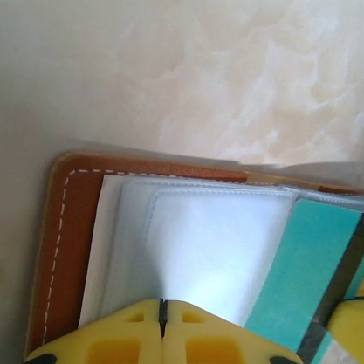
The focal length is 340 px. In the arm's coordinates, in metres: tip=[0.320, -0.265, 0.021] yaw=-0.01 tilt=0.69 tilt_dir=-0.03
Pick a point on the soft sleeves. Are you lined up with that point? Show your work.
Soft sleeves: at (211, 243)
Where the gripper would land if it went straight down: (146, 302)
Error right in the picture ≈ 0.017 m
Error up in the picture ≈ 0.017 m
Picture right, in the arm's axes = (cos(yaw), sin(yaw)) = (cos(-0.01), sin(-0.01)) = (1.000, -0.010)
Picture up, in the arm's axes = (-sin(yaw), cos(yaw)) = (0.010, 1.000)
Move = error right * picture right + error up * picture up = 0.017 * (1.000, -0.010) + 0.017 * (0.010, 1.000) = (0.017, 0.017) m
Target = tip + move = (0.320, -0.265) + (0.017, 0.017) = (0.337, -0.248) m
Length of the move = sqrt(0.017^2 + 0.017^2) = 0.024 m
Lined up (within 0.02 m)? 0.024 >= 0.02, so no
